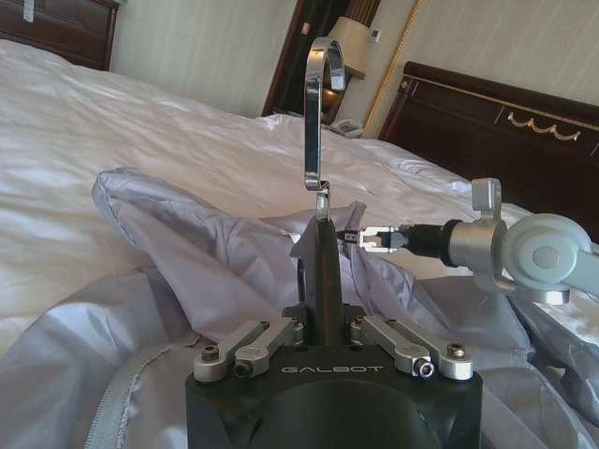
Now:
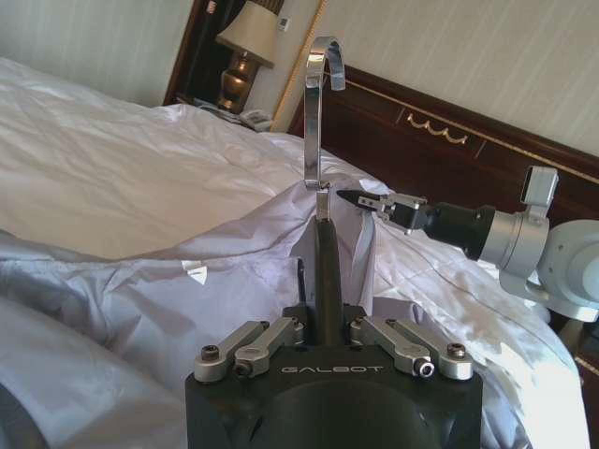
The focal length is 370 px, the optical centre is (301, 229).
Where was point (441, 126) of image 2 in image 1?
[547, 123]
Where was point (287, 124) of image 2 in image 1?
[378, 132]
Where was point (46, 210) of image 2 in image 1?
[176, 184]
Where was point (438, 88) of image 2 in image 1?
[544, 83]
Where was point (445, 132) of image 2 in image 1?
[552, 129]
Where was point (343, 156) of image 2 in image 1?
[431, 158]
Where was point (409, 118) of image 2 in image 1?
[509, 117]
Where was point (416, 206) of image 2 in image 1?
moved
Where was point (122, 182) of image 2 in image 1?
[231, 171]
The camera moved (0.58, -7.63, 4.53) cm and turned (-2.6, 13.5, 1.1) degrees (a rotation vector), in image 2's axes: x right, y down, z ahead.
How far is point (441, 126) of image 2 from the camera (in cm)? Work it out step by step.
Match in image 1: (547, 123)
Lens distortion: small
Without the rotation = (547, 123) rotated by (2.6, -13.5, -1.1) degrees = (437, 114)
Shift in y = 114 - 126 = -12 px
Pixels from centre = 114 - 229 = -115 px
Depth = (focal length · move down - pixels from centre · move ahead) / shift = (370 · (-7.63) - (-115) · 4.53) / (-12) = (-2823.1 - (-520.95)) / (-12) = -2302.15 / (-12) = 191.8 cm
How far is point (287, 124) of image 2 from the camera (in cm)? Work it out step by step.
Match in image 1: (378, 132)
Lens distortion: small
Without the rotation = (378, 132) rotated by (2.6, -13.5, -1.1) degrees = (288, 115)
Shift in y = 115 - 124 = -9 px, too small to triangulate
Depth by eye ≈ 264.9 cm
